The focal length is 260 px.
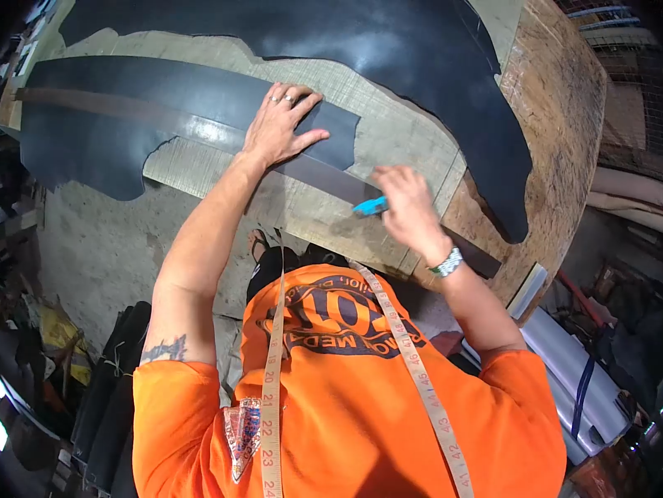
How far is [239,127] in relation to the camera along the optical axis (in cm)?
40.0

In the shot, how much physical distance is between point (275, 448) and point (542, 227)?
0.816 metres

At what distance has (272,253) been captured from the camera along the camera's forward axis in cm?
137.7

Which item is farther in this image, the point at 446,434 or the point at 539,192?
the point at 539,192

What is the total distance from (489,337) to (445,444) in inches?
8.86

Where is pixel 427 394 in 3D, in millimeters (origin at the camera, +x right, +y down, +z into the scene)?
(82, 123, 181)

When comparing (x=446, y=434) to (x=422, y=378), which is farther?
(x=422, y=378)

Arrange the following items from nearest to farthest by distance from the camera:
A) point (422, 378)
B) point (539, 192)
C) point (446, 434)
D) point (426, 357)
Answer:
point (446, 434) < point (422, 378) < point (426, 357) < point (539, 192)

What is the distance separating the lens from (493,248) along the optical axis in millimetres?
559

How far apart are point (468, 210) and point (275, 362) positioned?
0.511 meters

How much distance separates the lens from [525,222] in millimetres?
542

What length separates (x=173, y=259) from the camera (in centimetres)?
25.4

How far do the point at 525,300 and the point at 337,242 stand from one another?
60.9 centimetres

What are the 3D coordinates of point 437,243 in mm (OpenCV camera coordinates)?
(158, -9, 358)

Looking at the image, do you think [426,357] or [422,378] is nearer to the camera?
[422,378]

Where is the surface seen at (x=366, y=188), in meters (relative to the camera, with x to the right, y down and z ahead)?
(0.065, -0.112, 0.460)

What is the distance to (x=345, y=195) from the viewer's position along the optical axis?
1.500 ft

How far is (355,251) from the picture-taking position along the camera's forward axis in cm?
50.0

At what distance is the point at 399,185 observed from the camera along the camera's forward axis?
375 millimetres

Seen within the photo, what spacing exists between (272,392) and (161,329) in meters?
0.134

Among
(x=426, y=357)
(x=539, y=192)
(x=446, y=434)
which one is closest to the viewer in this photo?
(x=446, y=434)

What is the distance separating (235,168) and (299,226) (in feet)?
0.555

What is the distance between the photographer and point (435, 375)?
0.200 m
